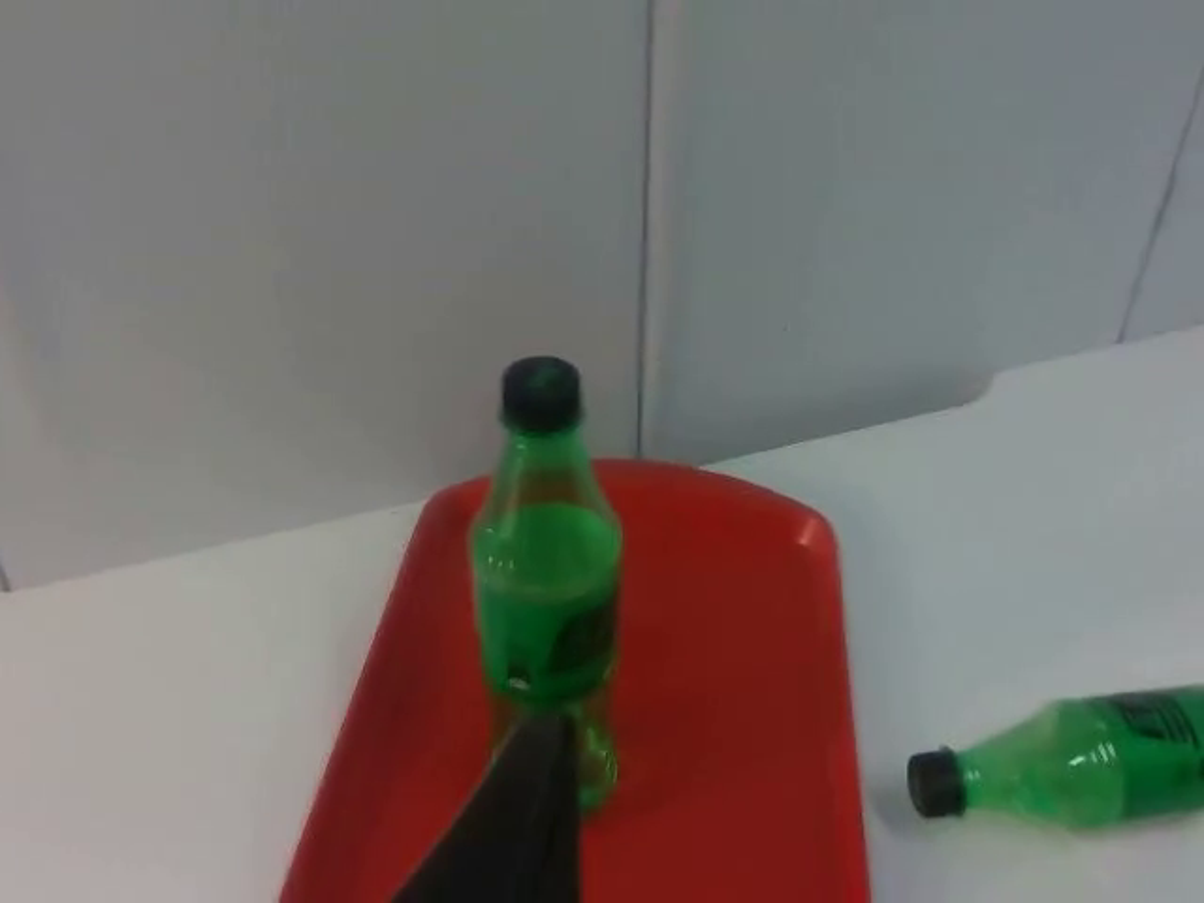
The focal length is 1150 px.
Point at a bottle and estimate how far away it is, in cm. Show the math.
Location: (546, 537)
Edge pixels: (475, 580), (618, 584)
Apparent size = sqrt((618 - 475)^2 + (584 - 580)^2) = 143 px
Real size: about 5.6 cm
Distance from the camera = focal length * real size / apparent size = 1150 * 5.6 / 143 = 45.0 cm
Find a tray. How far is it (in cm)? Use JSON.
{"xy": [734, 804], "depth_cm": 55.5}
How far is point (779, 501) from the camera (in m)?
0.702
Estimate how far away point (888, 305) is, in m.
0.787
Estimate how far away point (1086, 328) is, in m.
0.876
